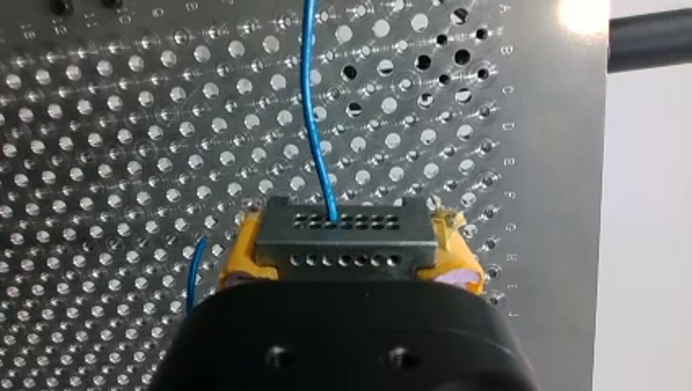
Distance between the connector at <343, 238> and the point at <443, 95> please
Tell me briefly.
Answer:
Just about 189mm.
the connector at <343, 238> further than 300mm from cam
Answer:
No
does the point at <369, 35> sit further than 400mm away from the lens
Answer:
No
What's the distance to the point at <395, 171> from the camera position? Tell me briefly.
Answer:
That's 301mm.
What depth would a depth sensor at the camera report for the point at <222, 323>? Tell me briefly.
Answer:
Around 80mm.
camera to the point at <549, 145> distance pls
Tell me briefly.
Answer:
Roughly 295mm.
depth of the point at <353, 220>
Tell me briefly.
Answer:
About 123mm from the camera.
